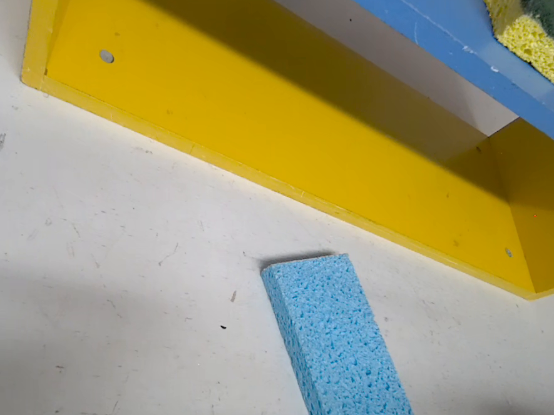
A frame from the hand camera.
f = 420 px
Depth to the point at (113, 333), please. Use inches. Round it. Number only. 8
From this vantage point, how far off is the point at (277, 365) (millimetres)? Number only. 257
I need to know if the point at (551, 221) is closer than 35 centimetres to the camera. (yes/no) no
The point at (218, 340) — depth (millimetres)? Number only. 241
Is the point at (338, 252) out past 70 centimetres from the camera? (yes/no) no
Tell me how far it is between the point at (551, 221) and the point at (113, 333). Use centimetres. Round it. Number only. 47
